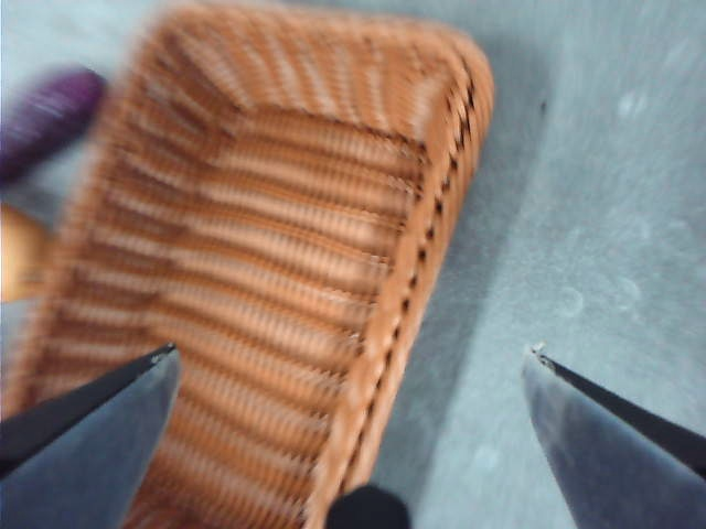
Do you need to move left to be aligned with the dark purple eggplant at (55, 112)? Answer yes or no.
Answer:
Yes
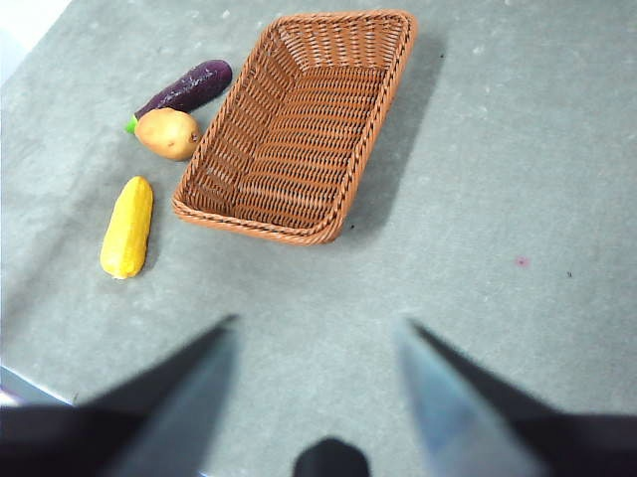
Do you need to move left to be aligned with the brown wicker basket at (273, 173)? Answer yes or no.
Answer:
Yes
